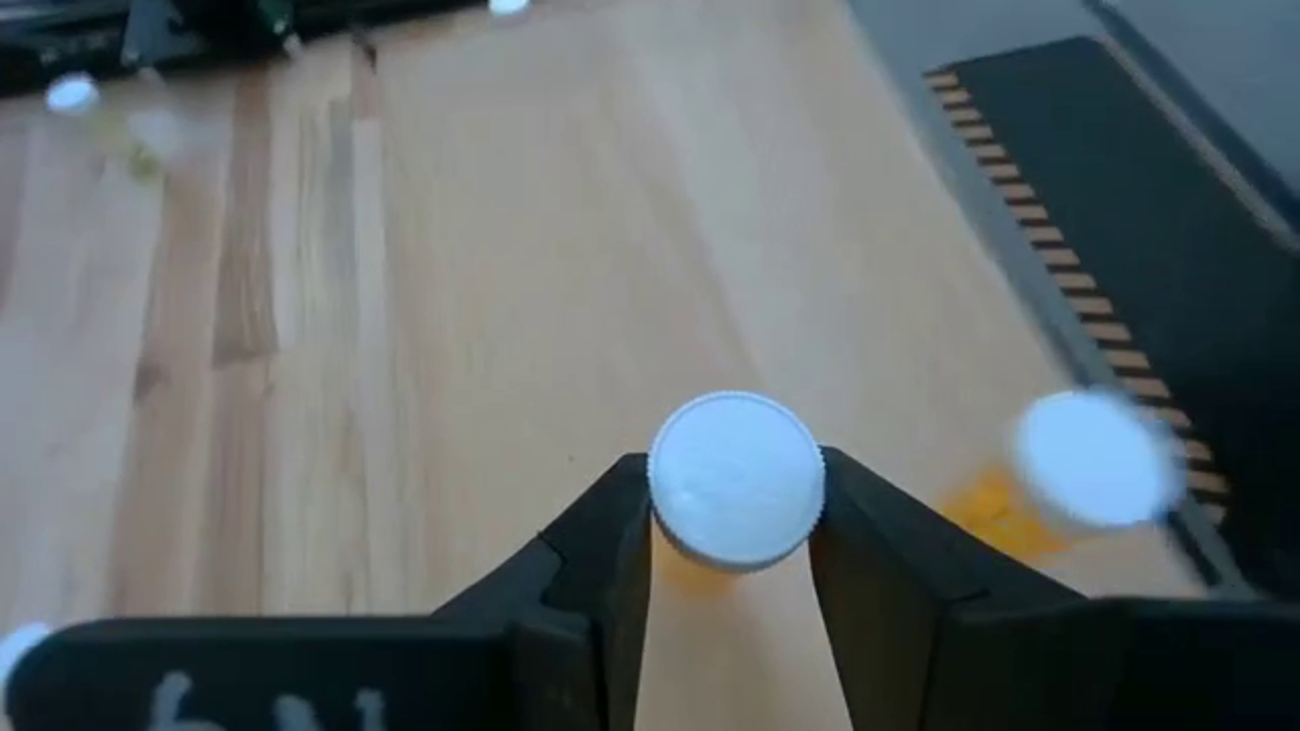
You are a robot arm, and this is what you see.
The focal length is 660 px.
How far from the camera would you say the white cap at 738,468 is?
About 9.3 cm from the camera.
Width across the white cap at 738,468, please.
Around 2.5 cm across.
